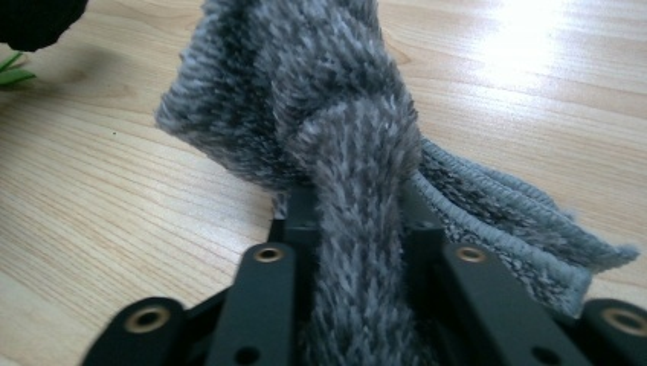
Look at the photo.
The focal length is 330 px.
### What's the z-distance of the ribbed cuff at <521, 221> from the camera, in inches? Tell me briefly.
The depth of the ribbed cuff at <521, 221> is 3.6in.

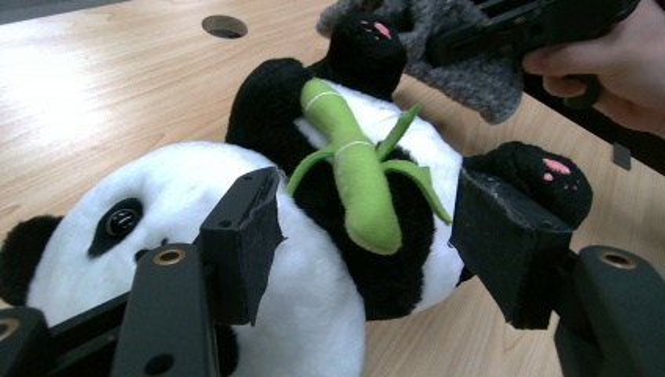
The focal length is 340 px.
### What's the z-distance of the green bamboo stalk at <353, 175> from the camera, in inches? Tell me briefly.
The depth of the green bamboo stalk at <353, 175> is 4.6in.

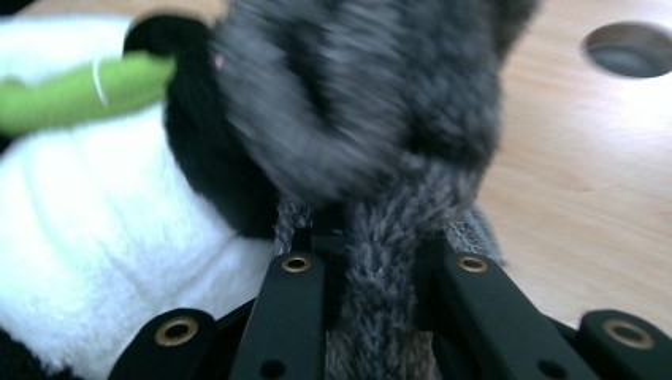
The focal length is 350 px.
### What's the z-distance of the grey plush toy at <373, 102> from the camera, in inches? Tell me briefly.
The depth of the grey plush toy at <373, 102> is 2.7in.

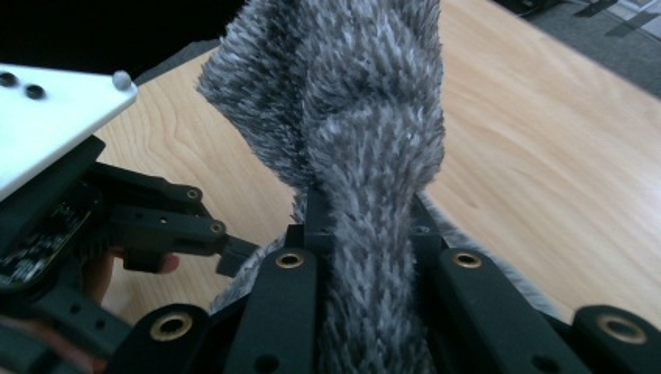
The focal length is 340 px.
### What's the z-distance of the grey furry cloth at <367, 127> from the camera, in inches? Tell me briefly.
The depth of the grey furry cloth at <367, 127> is 3.1in.

